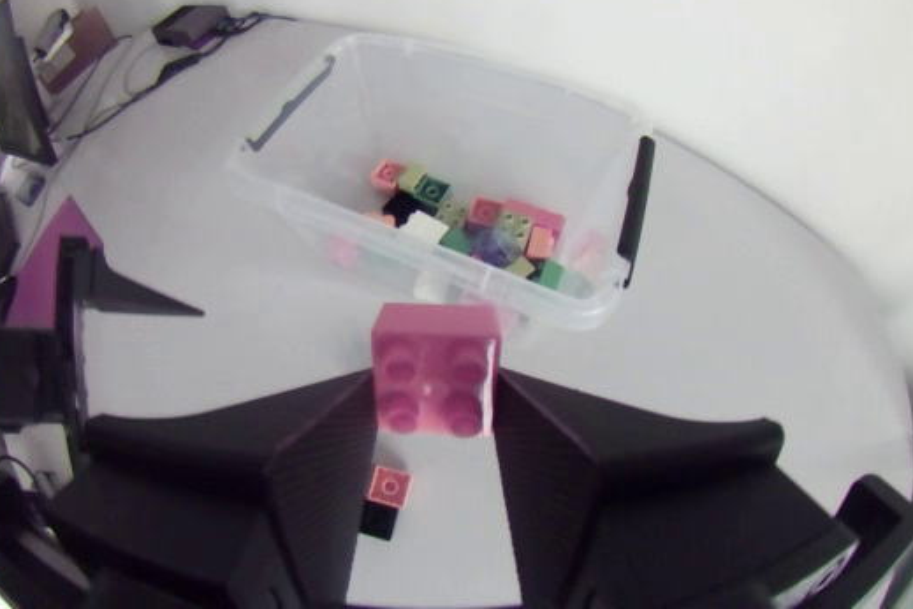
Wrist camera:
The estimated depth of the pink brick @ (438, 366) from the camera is 9 centimeters.
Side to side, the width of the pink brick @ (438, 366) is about 3 centimeters.
